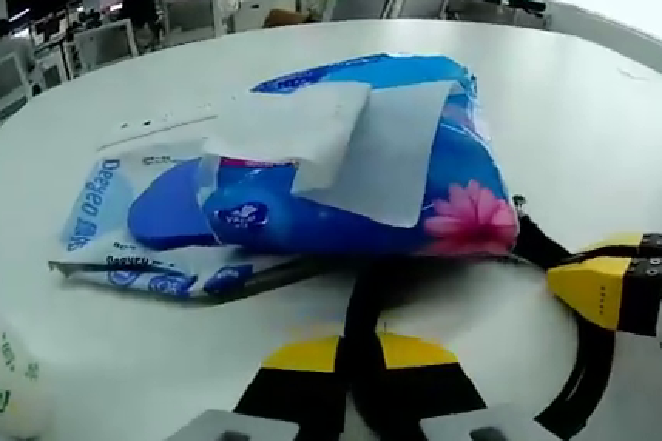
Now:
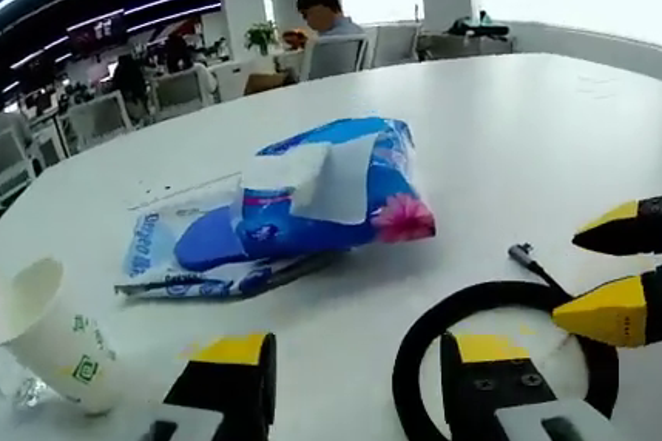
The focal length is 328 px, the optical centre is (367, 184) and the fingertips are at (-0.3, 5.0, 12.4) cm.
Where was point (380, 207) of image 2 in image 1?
[436, 201]
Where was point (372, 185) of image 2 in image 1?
[434, 164]
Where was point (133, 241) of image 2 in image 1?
[81, 196]
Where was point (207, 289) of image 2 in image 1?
[159, 283]
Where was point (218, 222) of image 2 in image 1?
[185, 184]
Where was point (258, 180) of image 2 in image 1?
[248, 129]
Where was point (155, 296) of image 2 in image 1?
[95, 282]
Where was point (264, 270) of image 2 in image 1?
[242, 268]
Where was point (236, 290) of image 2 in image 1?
[200, 292]
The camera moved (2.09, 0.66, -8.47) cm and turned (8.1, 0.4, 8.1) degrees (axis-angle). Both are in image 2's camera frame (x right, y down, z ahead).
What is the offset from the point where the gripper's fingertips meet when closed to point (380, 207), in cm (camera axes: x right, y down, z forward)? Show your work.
Match in image 1: (436, 201)
Lens distortion: small
Without the rotation = (436, 201) rotated by (-8.1, -0.4, -8.1) degrees = (440, 238)
Parallax in x = 440 - 380 = 60 px
Pixels from centre = 440 - 367 = 73 px
Depth = (focal length * move right - pixels from centre * move ahead) / parallax = (328 * 2.09 - 73 * (-8.47)) / 60 = (685.52 - (-618.31)) / 60 = 1303.83 / 60 = 21.7 cm
Right of the camera = (x - centre x) * depth / focal length = (380 - 367) * 21.7 / 328 = 0.9 cm
Down from the camera = (y - centre y) * depth / focal length = (207 - 184) * 21.7 / 328 = 1.5 cm
Offset = (right, down, depth) - fingertips = (0.9, 1.5, 21.7) - (-0.3, 5.0, 12.4) = (1.2, -3.5, 9.3) cm
Would closing now pinch that exact spot? no
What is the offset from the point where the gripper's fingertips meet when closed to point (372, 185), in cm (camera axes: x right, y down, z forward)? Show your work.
Match in image 1: (434, 164)
Lens distortion: small
Without the rotation = (434, 164) rotated by (-8.1, -0.4, -8.1) degrees = (431, 201)
Parallax in x = 431 - 372 = 59 px
Pixels from centre = 431 - 367 = 64 px
Depth = (focal length * move right - pixels from centre * move ahead) / parallax = (328 * 2.09 - 64 * (-8.47)) / 59 = (685.52 - (-542.08)) / 59 = 1227.6 / 59 = 20.8 cm
Right of the camera = (x - centre x) * depth / focal length = (372 - 367) * 20.8 / 328 = 0.3 cm
Down from the camera = (y - centre y) * depth / focal length = (185 - 184) * 20.8 / 328 = 0.1 cm
Offset = (right, down, depth) - fingertips = (0.3, 0.1, 20.8) - (-0.3, 5.0, 12.4) = (0.6, -4.9, 8.4) cm
Would closing now pinch that exact spot? no
